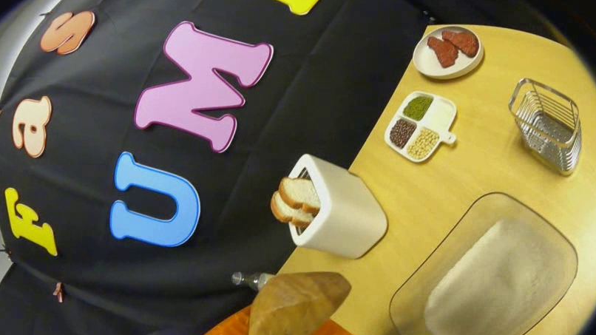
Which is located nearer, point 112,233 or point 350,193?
point 350,193

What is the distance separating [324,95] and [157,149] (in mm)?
502

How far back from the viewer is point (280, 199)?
1.416ft

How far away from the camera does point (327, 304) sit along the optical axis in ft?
0.247

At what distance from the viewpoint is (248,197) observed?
2.284 ft

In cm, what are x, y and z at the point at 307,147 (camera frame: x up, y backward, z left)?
(6.6, -69.6, -2.8)

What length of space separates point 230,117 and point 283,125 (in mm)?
148

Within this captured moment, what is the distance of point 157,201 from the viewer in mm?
621

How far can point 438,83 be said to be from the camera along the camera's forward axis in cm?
43.9

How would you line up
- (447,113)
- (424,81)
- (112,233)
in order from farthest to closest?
(112,233)
(424,81)
(447,113)

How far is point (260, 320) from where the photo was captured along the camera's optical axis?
2.75 inches

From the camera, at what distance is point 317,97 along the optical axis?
66.1cm

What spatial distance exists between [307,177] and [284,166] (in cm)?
22.0

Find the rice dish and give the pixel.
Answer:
(492,287)

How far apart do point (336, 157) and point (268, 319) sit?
67.7 cm

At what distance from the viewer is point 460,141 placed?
356 mm

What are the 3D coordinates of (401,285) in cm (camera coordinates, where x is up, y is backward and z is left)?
(-22.5, -34.5, -19.1)

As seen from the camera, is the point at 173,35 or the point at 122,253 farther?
the point at 122,253
